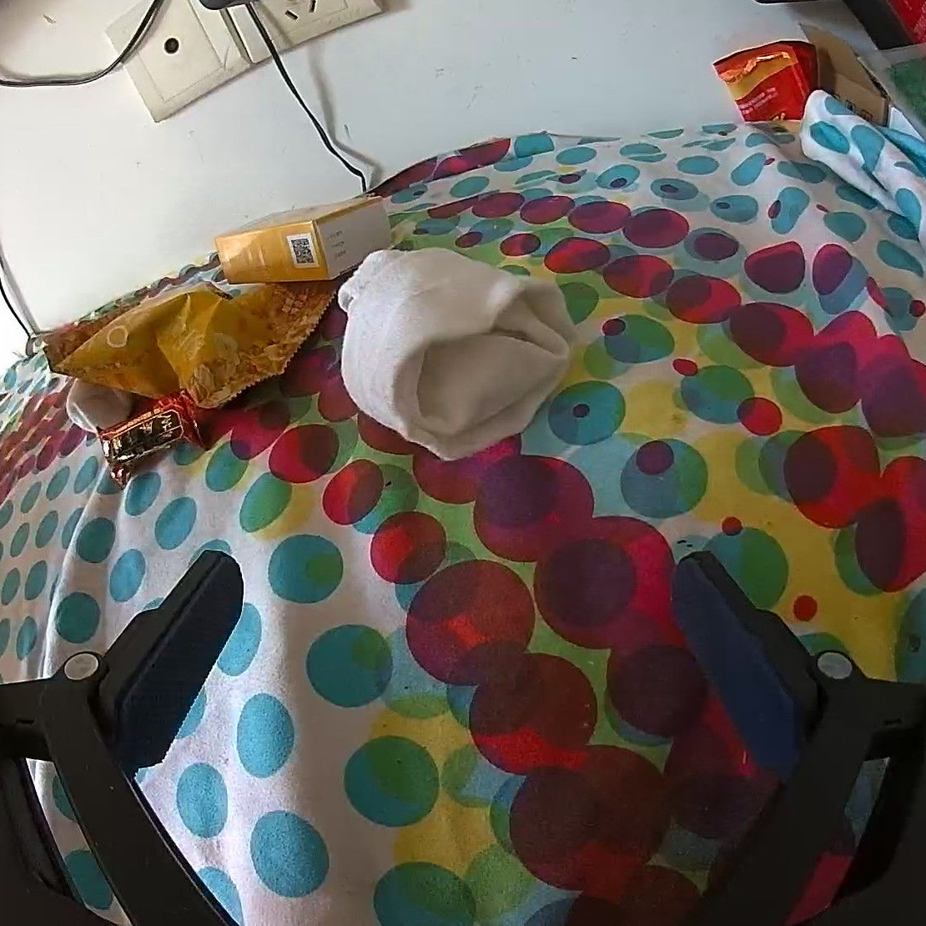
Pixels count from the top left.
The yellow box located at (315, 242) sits 22.0 cm from the camera.
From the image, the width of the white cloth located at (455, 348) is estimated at 6.7 cm.
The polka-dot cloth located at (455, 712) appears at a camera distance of 10.9 cm.
